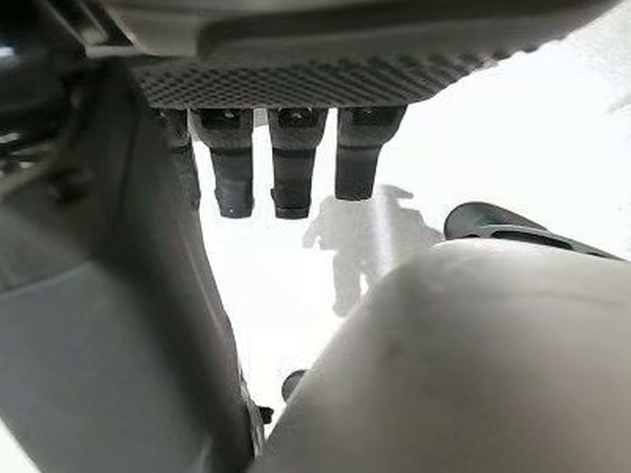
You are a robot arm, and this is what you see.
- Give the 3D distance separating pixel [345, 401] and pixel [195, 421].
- They're about 37 millimeters apart.
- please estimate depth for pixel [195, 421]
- 64 millimeters.
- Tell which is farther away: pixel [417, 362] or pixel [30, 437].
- Pixel [417, 362] is more distant.
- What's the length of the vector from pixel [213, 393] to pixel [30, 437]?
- The distance is about 25 millimeters.
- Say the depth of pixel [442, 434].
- It's roughly 83 millimeters from the lens.
